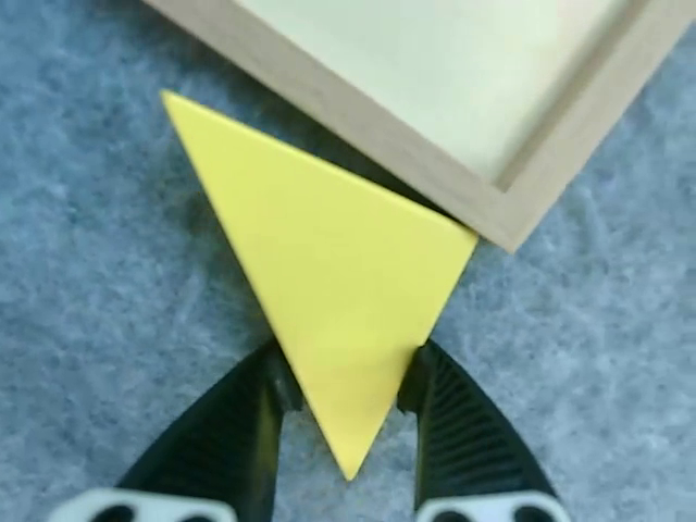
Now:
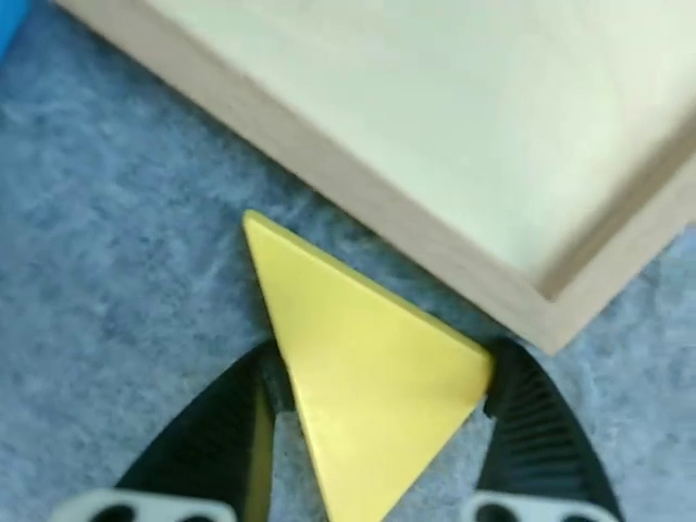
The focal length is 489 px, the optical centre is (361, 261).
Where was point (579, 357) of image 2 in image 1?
[578, 183]
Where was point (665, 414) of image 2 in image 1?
[682, 244]
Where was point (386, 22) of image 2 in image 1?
out of view
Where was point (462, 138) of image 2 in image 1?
out of view
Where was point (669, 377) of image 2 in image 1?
[679, 198]
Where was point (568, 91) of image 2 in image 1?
out of view
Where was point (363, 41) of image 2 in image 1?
out of view
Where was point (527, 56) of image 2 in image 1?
out of view
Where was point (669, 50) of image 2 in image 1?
out of view
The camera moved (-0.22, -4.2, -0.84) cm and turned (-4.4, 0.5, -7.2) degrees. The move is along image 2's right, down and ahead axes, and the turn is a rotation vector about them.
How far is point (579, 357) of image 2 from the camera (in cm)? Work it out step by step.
Same point in image 1: (578, 183)
Lens distortion: small
Corrected for the turn = (578, 183) rotated by (4.4, -0.5, 7.2) degrees = (586, 172)
Shift in y = 172 - 357 = -185 px
Pixels from centre = 172 - 261 = -89 px
Depth = (focal length × move down - pixels from centre × move ahead) / shift = (489 × (-4.2) - (-89) × (-0.84)) / (-185) = (-2053.8 - 74.76) / (-185) = -2128.56 / (-185) = 11.5 cm
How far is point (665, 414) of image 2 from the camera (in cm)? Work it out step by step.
Same point in image 1: (682, 244)
Lens distortion: small
Corrected for the turn = (682, 244) rotated by (4.4, -0.5, 7.2) degrees = (679, 247)
Shift in y = 247 - 414 = -167 px
Pixels from centre = 247 - 261 = -14 px
Depth = (focal length × move down - pixels from centre × move ahead) / shift = (489 × (-4.2) - (-14) × (-0.84)) / (-167) = (-2053.8 - 11.76) / (-167) = -2065.56 / (-167) = 12.4 cm
